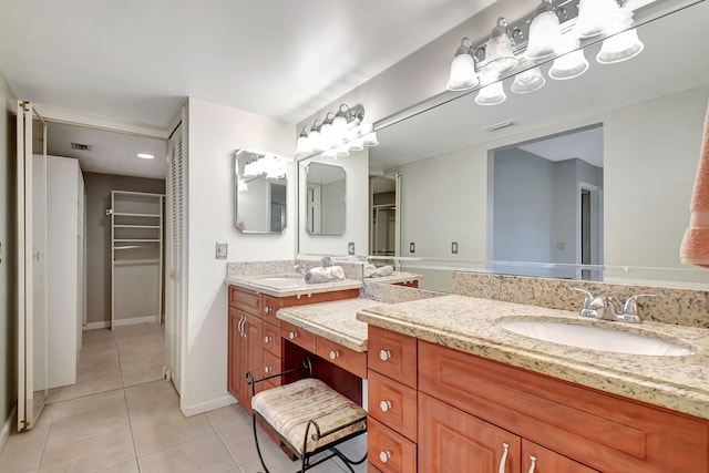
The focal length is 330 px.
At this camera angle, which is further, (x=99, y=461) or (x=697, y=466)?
(x=99, y=461)

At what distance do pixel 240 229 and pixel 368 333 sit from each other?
1652 mm

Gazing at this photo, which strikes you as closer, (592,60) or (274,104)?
(592,60)

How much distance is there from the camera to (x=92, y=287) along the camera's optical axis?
4.42 meters

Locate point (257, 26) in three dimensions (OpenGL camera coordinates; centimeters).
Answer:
(-45, 97, -151)

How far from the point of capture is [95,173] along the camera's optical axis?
14.6 feet

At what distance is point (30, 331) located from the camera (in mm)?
2006

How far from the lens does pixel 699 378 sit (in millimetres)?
590

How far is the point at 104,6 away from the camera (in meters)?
1.37

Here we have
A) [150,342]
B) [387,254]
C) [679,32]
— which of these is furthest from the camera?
[150,342]

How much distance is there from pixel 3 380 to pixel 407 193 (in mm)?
2647

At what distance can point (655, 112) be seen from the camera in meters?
1.06

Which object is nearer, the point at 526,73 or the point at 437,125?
the point at 526,73

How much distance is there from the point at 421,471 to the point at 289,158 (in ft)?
7.73

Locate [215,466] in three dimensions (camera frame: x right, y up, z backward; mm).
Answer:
(-736, -1220, -1734)

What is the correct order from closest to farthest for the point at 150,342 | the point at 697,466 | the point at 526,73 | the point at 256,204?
the point at 697,466 → the point at 526,73 → the point at 256,204 → the point at 150,342

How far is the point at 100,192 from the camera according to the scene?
4480 mm

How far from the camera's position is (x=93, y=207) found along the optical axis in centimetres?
444

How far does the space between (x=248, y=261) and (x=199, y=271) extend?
14.0 inches

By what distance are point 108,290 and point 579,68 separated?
18.1ft

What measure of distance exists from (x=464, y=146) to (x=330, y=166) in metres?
1.15

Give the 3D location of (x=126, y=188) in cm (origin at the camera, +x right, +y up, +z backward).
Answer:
(-324, 68, -466)

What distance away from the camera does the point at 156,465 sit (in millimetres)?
1747
